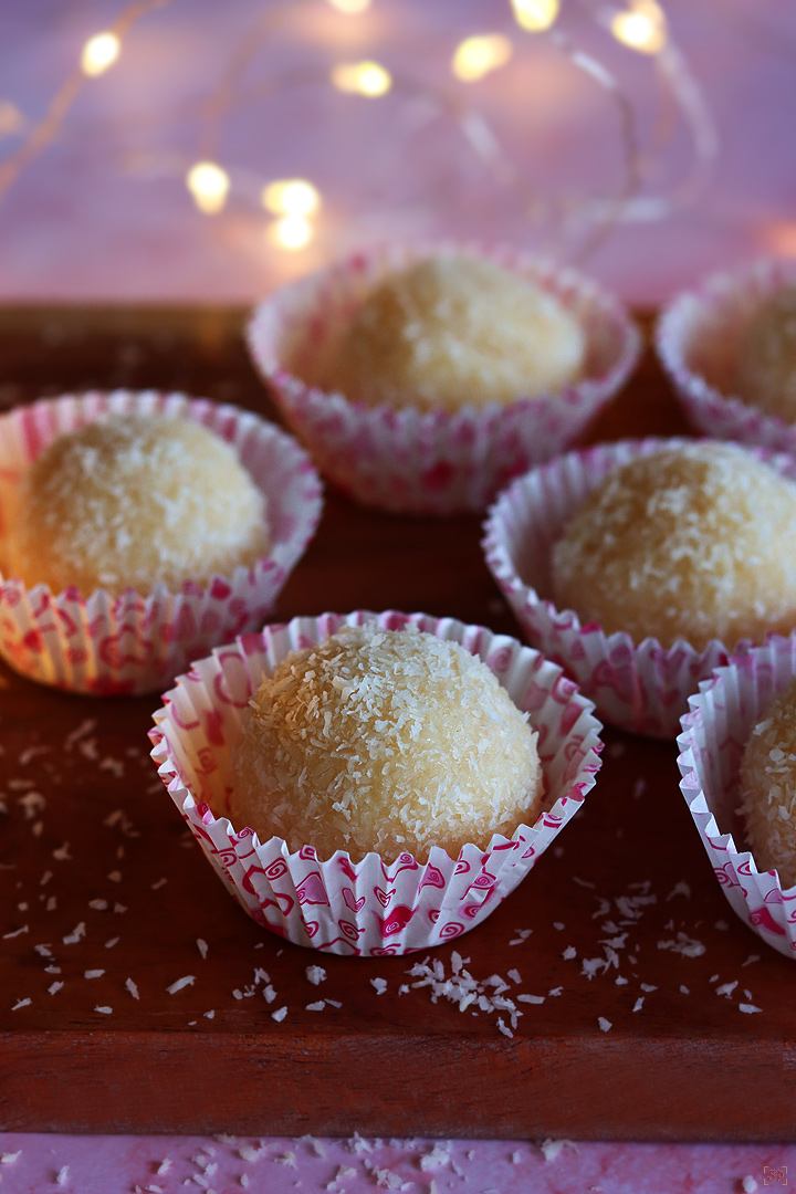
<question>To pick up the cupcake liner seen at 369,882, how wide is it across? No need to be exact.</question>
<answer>about 5 centimetres</answer>
